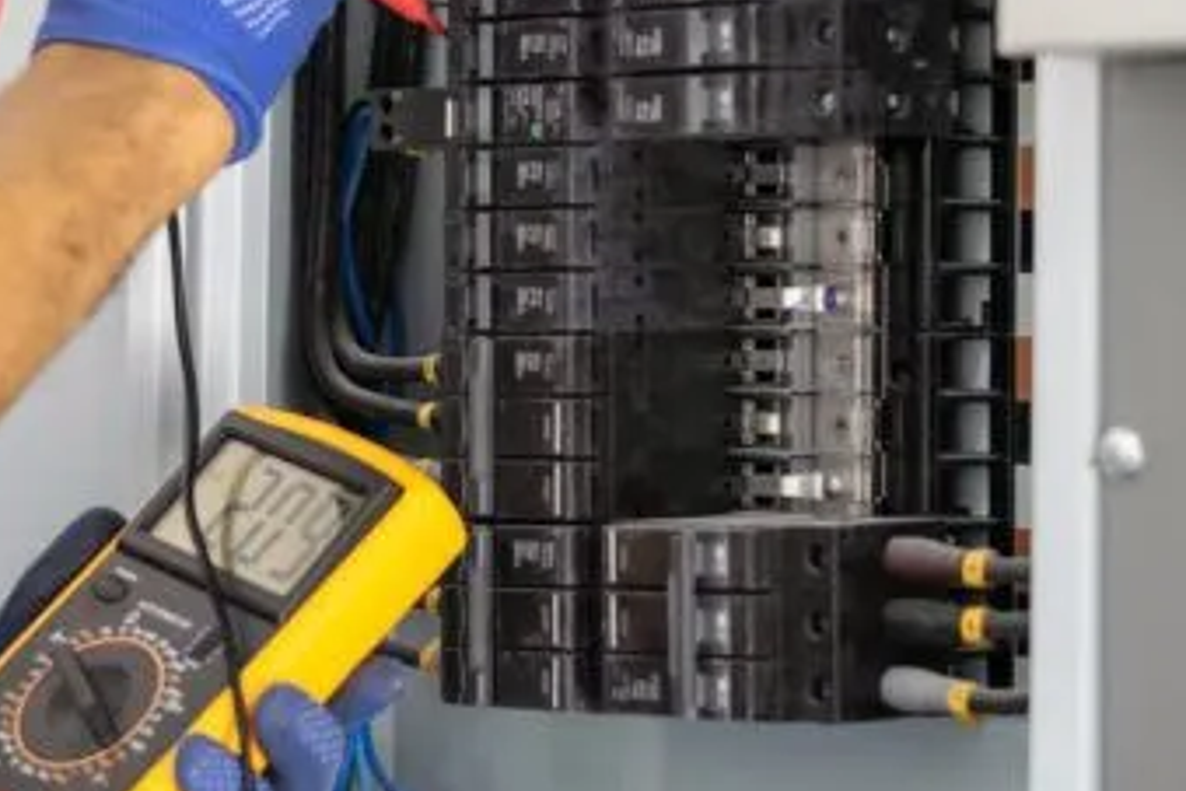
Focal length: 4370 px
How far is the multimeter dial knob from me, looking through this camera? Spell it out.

one hundred thirty centimetres

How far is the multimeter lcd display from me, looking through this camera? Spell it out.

one hundred thirty-two centimetres

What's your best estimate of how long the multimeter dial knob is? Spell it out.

six centimetres

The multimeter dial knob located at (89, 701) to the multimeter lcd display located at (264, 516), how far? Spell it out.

eight centimetres

